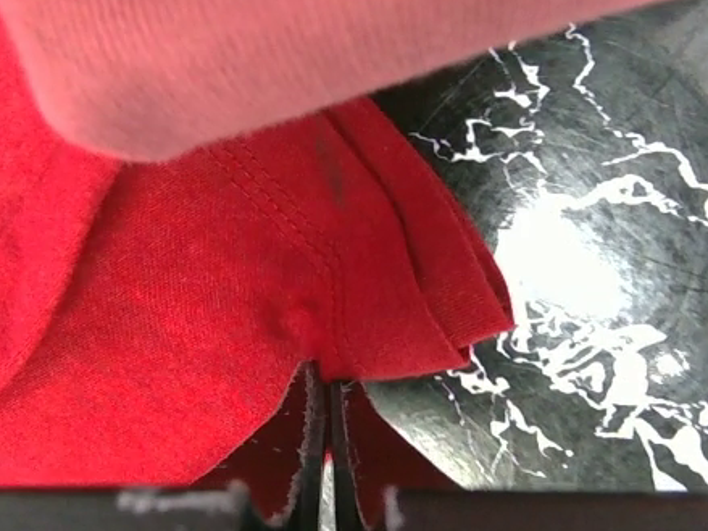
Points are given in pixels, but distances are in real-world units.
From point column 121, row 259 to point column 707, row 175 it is 13.1 centimetres.
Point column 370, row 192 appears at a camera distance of 13.9 centimetres.
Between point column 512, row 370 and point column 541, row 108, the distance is 5.9 centimetres.
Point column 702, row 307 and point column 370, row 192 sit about 7.7 centimetres from each other.
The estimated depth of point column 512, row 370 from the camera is 14.8 centimetres.
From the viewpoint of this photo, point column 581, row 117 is 13.4 centimetres away.
